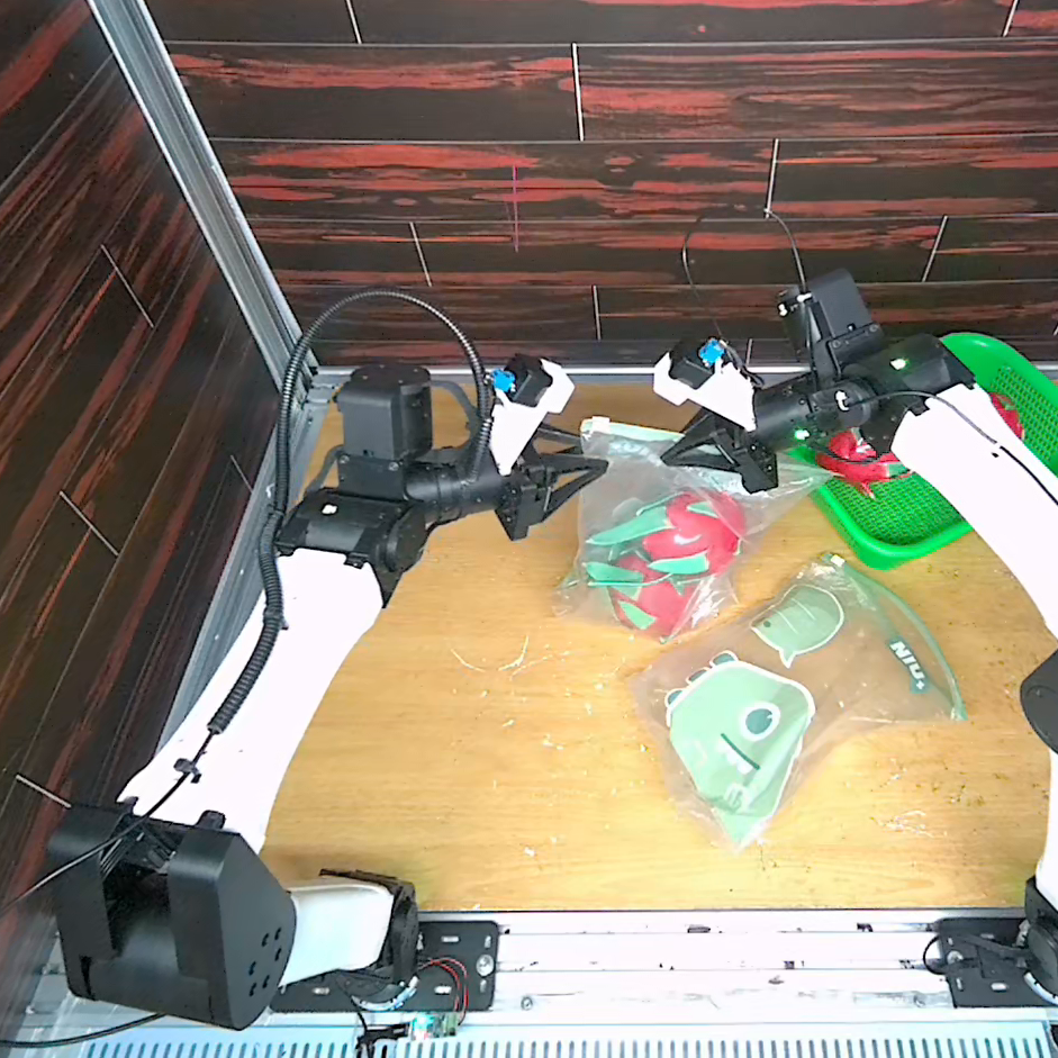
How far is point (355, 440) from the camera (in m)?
0.59
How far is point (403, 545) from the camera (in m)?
0.57
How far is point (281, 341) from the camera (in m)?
1.18
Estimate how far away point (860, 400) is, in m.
0.60
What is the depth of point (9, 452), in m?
0.71
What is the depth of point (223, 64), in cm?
89.7
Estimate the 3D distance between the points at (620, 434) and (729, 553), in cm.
20.5
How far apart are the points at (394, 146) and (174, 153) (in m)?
0.25
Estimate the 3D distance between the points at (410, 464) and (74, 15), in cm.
60.2
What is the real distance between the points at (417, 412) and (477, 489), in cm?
8.3
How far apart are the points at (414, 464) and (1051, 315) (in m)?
0.96
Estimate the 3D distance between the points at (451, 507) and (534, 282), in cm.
55.2
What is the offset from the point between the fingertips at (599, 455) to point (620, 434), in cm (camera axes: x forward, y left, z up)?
-0.2, -1.8, 1.9
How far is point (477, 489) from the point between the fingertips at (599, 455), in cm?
12.6
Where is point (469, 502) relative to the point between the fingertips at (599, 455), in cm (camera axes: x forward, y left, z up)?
-8.3, 9.8, -3.7
